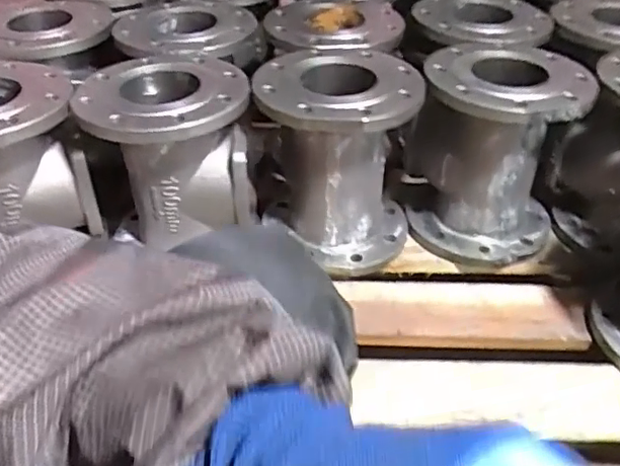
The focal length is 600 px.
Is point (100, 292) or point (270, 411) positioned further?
point (100, 292)

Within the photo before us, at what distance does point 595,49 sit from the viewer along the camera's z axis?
31.42 inches

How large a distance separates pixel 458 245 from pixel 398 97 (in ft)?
0.832

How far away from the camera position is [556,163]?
883 mm

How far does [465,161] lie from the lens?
82.2cm

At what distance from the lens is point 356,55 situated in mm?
779

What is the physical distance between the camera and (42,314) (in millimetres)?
253

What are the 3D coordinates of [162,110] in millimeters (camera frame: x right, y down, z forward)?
(-170, -141, 688)

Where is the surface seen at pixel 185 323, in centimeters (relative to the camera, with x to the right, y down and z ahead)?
(-5.0, 3.7, 24.1)

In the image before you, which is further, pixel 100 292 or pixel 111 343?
pixel 100 292

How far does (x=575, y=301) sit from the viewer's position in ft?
2.576

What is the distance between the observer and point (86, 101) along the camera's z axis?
70.5 cm

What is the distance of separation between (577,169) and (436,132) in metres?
0.212

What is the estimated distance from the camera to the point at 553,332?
0.733m

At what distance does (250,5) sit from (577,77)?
531mm

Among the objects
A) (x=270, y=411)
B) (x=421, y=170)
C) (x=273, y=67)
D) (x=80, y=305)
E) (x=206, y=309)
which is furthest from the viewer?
(x=421, y=170)

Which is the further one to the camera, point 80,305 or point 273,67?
point 273,67

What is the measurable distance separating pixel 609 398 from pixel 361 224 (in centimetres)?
35.7

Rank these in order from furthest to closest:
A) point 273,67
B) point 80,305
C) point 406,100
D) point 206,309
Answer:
1. point 273,67
2. point 406,100
3. point 80,305
4. point 206,309

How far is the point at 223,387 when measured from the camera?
0.201 metres

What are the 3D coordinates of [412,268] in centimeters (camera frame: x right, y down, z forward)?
(14.6, 5.1, 84.9)

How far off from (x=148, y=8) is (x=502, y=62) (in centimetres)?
53.7

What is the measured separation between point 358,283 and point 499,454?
2.075 ft
